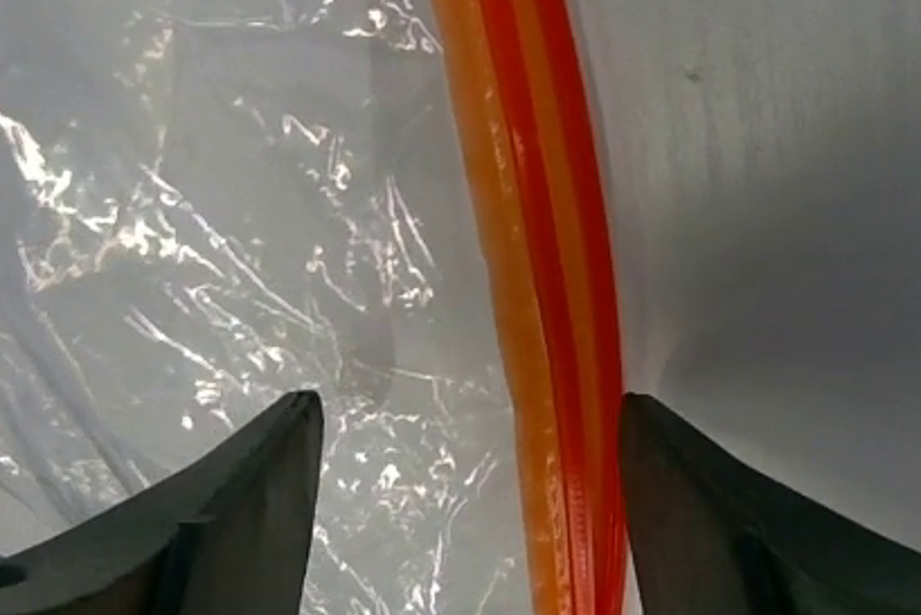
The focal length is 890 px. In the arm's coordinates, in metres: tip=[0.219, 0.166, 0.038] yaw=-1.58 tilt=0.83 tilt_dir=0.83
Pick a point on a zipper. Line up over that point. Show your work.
Zipper: pixel (539, 269)
Going straight down, the gripper lands at: (524, 380)
Error right in the picture ≈ 0.004 m
Error up in the picture ≈ 0.022 m
Picture right, in the arm's axes = (cos(yaw), sin(yaw)) = (cos(-1.58), sin(-1.58)) = (-0.009, -1.000)
Picture up, in the arm's axes = (-sin(yaw), cos(yaw)) = (1.000, -0.009)
Move = error right * picture right + error up * picture up = 0.004 * (-0.009, -1.000) + 0.022 * (1.000, -0.009) = (0.022, -0.004) m
Goal = tip + move = (0.219, 0.166) + (0.022, -0.004) = (0.241, 0.162) m
Distance to move = sqrt(0.022^2 + (-0.004)^2) = 0.022 m
Lined up to begin with (within 0.02 m)? 0.022 >= 0.02, so no
